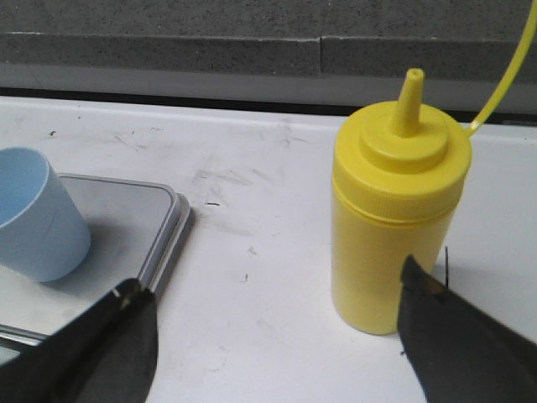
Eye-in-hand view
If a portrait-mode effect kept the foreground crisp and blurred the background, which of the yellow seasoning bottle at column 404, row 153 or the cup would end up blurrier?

the cup

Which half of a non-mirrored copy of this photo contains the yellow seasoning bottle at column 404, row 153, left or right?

right

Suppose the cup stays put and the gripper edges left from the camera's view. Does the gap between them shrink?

yes

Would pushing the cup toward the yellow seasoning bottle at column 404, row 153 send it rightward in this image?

yes

